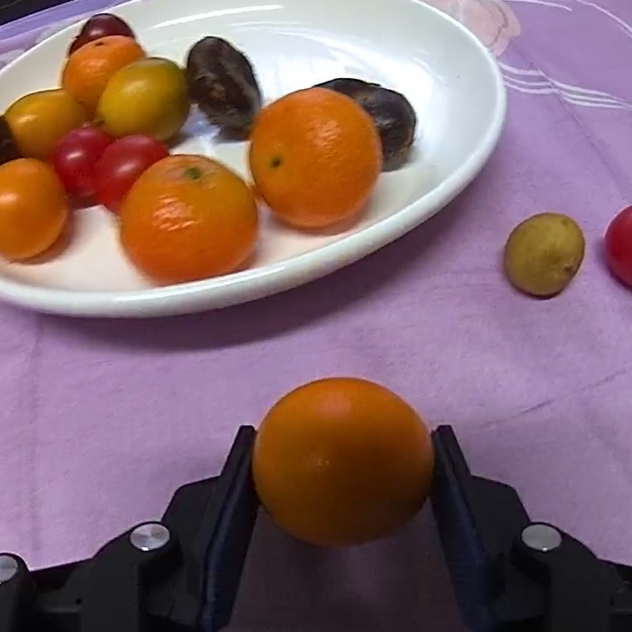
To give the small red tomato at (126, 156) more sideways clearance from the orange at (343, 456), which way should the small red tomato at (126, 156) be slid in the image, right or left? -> left
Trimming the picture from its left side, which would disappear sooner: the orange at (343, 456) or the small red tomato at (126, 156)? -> the small red tomato
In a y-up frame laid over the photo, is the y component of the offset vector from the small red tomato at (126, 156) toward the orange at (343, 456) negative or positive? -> negative
